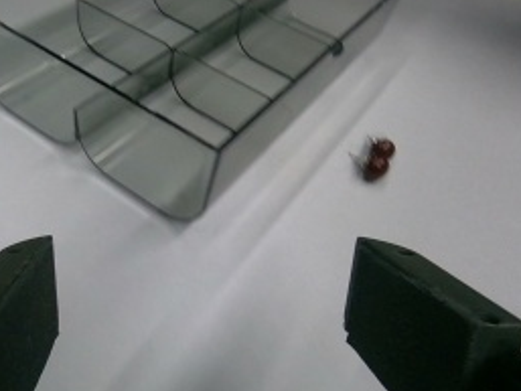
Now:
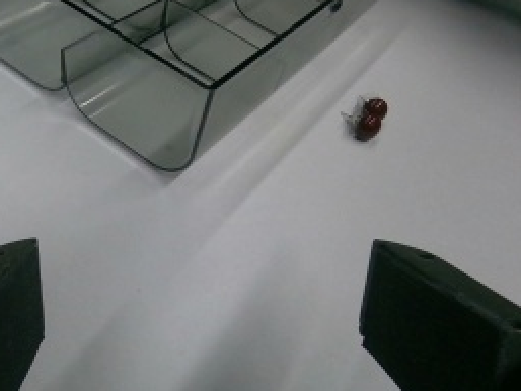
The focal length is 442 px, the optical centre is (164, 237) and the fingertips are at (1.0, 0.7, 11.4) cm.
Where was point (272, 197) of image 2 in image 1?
[282, 244]
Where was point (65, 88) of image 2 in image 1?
[78, 142]
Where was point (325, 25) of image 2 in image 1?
[328, 69]
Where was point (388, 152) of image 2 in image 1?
[397, 193]
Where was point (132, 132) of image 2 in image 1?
[144, 185]
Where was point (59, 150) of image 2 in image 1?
[74, 204]
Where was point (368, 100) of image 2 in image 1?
[375, 140]
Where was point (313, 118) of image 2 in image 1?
[319, 159]
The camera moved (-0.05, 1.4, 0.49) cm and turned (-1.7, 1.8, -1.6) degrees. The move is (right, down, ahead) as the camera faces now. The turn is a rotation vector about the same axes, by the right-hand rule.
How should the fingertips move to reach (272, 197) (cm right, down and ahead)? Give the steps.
Same point in image 1: (282, 244)
Lens distortion: small
Without the rotation = (282, 244) rotated by (1.7, -1.8, 1.6) degrees = (267, 234)
Disparity in y = 234 - 197 = 37 px
Pixels from centre = 234 - 237 = -3 px
Depth = (focal length * move down - pixels from centre * move ahead) / disparity = (442 * 1.4 - (-3) * 0.49) / 37 = (618.8 - (-1.47)) / 37 = 620.27 / 37 = 16.8 cm
Right of the camera = (x - centre x) * depth / focal length = (272 - 164) * 16.8 / 442 = 4.1 cm
Down from the camera = (y - centre y) * depth / focal length = (197 - 237) * 16.8 / 442 = -1.5 cm
From the fingertips = (right, down, depth) - fingertips = (4.1, -1.5, 16.8) - (1.0, 0.7, 11.4) = (3.1, -2.2, 5.4) cm
Between the fingers? no
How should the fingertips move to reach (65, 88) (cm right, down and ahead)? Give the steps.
Same point in image 1: (78, 142)
Lens distortion: small
Without the rotation = (78, 142) rotated by (1.7, -1.8, 1.6) degrees = (66, 125)
Disparity in y = 125 - 88 = 37 px
Pixels from centre = 125 - 237 = -112 px
Depth = (focal length * move down - pixels from centre * move ahead) / disparity = (442 * 1.4 - (-112) * 0.49) / 37 = (618.8 - (-54.88)) / 37 = 673.68 / 37 = 18.2 cm
Right of the camera = (x - centre x) * depth / focal length = (65 - 164) * 18.2 / 442 = -4.1 cm
Down from the camera = (y - centre y) * depth / focal length = (88 - 237) * 18.2 / 442 = -6.1 cm
From the fingertips = (right, down, depth) - fingertips = (-4.1, -6.1, 18.2) - (1.0, 0.7, 11.4) = (-5.1, -6.8, 6.8) cm
Between the fingers? no
